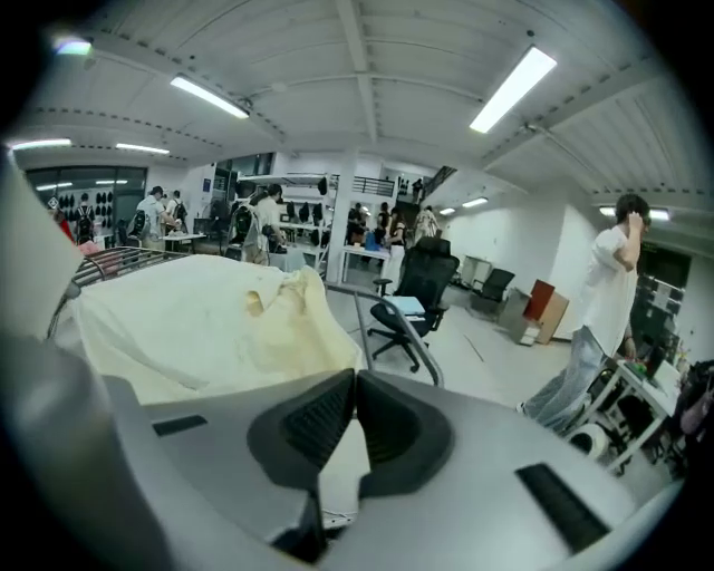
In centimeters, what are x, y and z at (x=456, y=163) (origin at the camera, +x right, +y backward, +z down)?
(176.6, -237.8, -227.3)

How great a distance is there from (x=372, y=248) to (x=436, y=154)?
2.132 m

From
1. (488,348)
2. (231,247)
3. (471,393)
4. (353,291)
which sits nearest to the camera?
(353,291)

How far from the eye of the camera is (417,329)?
1.200 meters

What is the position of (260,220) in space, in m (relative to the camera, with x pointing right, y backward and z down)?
(-1.030, -1.526, -0.708)

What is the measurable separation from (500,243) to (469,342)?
9.687 ft

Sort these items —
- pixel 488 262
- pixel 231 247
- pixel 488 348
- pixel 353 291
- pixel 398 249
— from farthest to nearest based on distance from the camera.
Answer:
pixel 488 262
pixel 398 249
pixel 488 348
pixel 231 247
pixel 353 291

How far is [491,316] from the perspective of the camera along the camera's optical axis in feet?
9.543

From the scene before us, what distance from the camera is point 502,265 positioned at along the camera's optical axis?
3115mm

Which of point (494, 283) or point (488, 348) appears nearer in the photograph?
point (488, 348)

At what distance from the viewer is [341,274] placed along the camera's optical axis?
3001 mm

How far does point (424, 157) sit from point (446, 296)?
2.734 meters

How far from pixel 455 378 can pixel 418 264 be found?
1.130 metres

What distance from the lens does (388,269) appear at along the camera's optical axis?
2.846m

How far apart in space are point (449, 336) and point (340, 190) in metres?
3.044

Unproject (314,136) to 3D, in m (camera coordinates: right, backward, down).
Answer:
(-0.900, -2.583, -3.000)

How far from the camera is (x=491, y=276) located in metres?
2.459

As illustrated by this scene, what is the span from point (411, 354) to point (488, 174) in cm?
343.4

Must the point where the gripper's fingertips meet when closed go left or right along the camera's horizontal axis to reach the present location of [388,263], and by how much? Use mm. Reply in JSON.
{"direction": "right", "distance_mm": 502}

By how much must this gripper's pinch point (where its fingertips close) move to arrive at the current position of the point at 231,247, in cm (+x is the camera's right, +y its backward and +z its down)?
(-132.6, -136.6, -48.3)

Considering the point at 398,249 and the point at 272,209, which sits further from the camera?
the point at 398,249

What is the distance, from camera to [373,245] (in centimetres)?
284.1

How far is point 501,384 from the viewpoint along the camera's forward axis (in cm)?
122.3

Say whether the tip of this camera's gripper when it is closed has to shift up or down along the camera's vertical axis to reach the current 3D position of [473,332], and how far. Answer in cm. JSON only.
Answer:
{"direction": "down", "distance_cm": 61.3}

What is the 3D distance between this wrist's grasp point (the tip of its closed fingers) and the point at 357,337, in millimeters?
1684

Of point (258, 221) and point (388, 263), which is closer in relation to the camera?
point (258, 221)

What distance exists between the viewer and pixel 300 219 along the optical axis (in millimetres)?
2591
